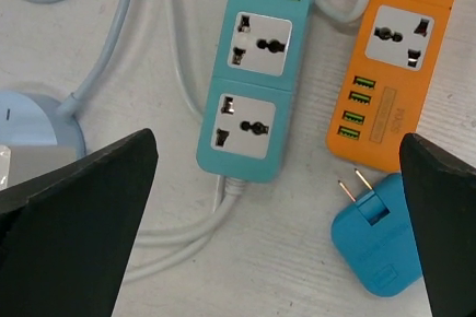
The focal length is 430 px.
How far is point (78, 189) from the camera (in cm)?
9.9
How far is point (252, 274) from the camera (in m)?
0.280
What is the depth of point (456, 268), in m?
0.101
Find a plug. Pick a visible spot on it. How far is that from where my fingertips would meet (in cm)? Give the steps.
Where the fingertips would meet: at (276, 143), depth ≈ 14.9 cm
Plug: at (371, 232), depth ≈ 25.6 cm
Ahead = object depth - fingertip depth = 25.6 - 14.9 = 10.7 cm
Right of the fingertips ≈ 5.2 cm
Down from the fingertips ≈ 6.5 cm
Distance = sqrt(ahead^2 + right^2 + down^2) = sqrt(10.7^2 + 5.2^2 + 6.5^2) = 13.6 cm
